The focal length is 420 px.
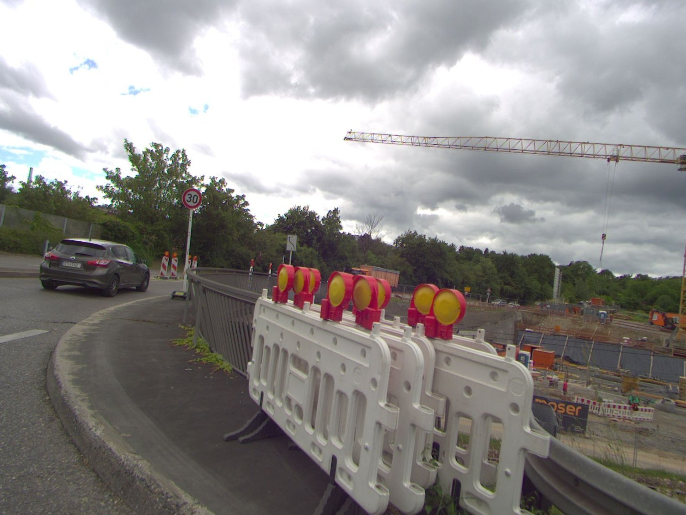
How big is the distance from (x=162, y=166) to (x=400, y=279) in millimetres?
44769

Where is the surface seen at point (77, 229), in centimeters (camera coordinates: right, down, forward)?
(-1806, -184, 2936)

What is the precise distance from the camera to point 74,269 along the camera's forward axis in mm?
11173

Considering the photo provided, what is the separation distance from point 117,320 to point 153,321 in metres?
0.60

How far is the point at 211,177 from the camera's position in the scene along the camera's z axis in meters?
45.1

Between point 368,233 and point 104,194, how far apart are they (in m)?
44.5

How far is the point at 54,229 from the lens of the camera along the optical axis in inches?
1088

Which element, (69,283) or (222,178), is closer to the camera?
(69,283)

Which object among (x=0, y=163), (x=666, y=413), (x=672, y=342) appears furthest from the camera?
(x=672, y=342)

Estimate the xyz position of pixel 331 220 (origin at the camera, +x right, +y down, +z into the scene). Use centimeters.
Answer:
(-189, -576, 6899)

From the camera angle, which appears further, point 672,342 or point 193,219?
point 672,342

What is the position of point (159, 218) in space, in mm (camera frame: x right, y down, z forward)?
(-16322, -3318, 38172)

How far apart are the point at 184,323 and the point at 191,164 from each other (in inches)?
1384

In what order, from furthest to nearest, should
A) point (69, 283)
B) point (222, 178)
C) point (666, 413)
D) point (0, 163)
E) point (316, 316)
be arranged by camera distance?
point (0, 163) → point (222, 178) → point (666, 413) → point (69, 283) → point (316, 316)

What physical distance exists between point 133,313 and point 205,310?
353 cm

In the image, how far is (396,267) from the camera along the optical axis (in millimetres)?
74458

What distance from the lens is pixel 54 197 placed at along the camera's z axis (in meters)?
28.1

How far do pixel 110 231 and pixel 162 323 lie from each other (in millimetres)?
27316

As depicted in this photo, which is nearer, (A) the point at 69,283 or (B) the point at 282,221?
(A) the point at 69,283

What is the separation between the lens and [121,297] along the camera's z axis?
40.9 ft

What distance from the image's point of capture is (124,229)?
31.6 m

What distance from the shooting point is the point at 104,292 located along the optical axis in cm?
1162

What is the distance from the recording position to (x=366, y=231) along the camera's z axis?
75658 millimetres
